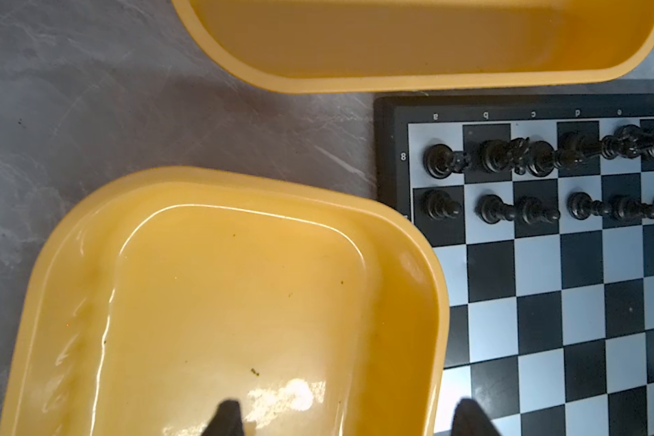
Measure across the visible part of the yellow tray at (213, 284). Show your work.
Actual size ≈ 16.3 cm
Edges: (13, 365), (430, 427)
Size in the image = √((430 - 13)² + (427 - 365)²) = 422 px
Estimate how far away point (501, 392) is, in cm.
26.9
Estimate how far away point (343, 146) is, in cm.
25.8
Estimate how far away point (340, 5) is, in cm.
25.3
